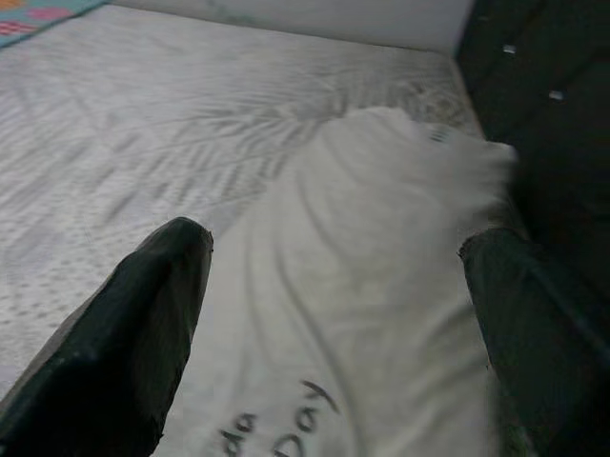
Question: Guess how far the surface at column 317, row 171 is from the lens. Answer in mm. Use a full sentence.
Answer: Relative to the camera, the surface at column 317, row 171 sits at a depth of 484 millimeters.

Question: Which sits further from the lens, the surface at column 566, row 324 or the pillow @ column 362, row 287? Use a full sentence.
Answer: Of the pillow @ column 362, row 287 and the surface at column 566, row 324, the one with the larger depth is the pillow @ column 362, row 287.

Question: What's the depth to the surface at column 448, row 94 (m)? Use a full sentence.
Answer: The distance between the lens and the surface at column 448, row 94 is 1.051 meters.

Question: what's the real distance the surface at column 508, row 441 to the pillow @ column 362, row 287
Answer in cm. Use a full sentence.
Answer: The segment joining the surface at column 508, row 441 and the pillow @ column 362, row 287 has a length of 16.3 centimeters.

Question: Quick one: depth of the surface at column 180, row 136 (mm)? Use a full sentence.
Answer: The surface at column 180, row 136 is at a depth of 782 millimeters.

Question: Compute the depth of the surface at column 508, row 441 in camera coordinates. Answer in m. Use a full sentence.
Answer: The distance from the camera to the surface at column 508, row 441 is 0.309 meters.

